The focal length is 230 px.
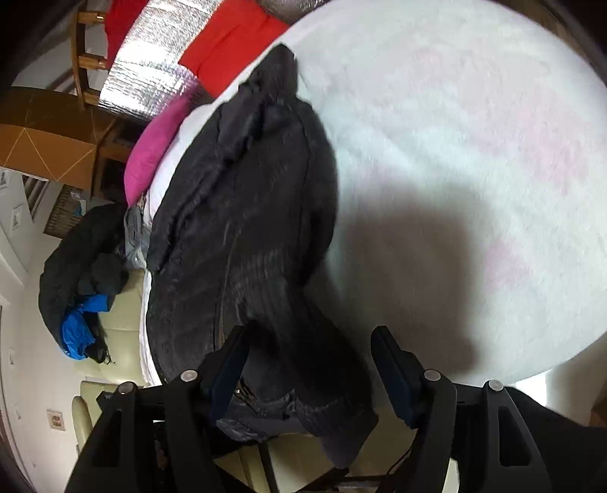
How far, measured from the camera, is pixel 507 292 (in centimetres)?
6.0

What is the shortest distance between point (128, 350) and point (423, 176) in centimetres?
107.3

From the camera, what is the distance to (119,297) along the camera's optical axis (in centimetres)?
74.7

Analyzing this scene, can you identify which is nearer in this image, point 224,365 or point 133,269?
point 224,365

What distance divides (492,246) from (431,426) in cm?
6.4

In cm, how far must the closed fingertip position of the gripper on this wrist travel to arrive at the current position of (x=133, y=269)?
101.5

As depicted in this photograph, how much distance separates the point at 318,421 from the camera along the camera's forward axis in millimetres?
98

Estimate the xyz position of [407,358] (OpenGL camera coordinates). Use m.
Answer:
(0.039, -0.036, -0.080)

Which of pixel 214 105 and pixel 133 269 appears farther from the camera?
pixel 133 269

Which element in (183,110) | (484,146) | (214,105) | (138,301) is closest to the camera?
(484,146)

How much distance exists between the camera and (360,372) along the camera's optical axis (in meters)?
0.113

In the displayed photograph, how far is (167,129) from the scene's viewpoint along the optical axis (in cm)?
58.2

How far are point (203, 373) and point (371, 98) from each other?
16.5 centimetres

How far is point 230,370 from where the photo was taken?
8.6 cm

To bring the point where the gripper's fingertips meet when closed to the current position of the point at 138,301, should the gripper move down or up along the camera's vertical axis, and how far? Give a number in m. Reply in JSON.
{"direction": "down", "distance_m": 0.109}

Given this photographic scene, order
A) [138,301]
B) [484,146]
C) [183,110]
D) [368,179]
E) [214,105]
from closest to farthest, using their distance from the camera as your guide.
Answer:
[484,146] < [368,179] < [214,105] < [183,110] < [138,301]

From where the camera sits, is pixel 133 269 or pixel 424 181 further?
pixel 133 269

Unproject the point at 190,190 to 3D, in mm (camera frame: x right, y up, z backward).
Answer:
(-156, 102, -273)

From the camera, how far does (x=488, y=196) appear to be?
0.066 metres

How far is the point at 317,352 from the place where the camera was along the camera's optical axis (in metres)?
0.107

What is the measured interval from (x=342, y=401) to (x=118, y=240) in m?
1.085

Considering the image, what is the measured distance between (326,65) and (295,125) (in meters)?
0.080

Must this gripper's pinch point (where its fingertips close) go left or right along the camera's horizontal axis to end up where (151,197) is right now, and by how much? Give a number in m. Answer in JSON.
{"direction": "left", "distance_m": 0.601}

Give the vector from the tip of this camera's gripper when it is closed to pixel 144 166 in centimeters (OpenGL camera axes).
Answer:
(-56.9, 38.7, -48.6)

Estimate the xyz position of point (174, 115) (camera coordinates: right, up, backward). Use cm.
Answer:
(-48.7, 55.5, -62.2)

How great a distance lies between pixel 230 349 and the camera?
93mm
